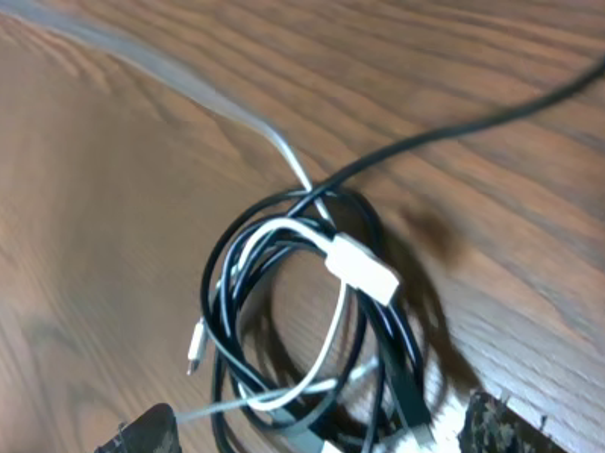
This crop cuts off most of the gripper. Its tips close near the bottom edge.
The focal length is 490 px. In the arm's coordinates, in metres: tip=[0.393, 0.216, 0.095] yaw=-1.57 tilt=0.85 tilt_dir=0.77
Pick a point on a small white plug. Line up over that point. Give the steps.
Small white plug: at (354, 264)
Where the gripper would land: (487, 402)
Offset right in the image ≈ -0.033 m
Offset up in the image ≈ 0.049 m
Image right, in the arm's axes = (cos(yaw), sin(yaw)) = (cos(-1.57), sin(-1.57)) = (0.001, -1.000)
Image up, in the arm's axes = (-sin(yaw), cos(yaw)) = (1.000, 0.001)
Move = offset right × image right + offset up × image up = -0.033 × (0.001, -1.000) + 0.049 × (1.000, 0.001) = (0.049, 0.033) m
Target = tip + move = (0.393, 0.216) + (0.049, 0.033) = (0.442, 0.249) m
Length of the move = √(0.049² + 0.033²) = 0.059 m
Already lined up (within 0.02 m)? 0.059 ≥ 0.02, so no
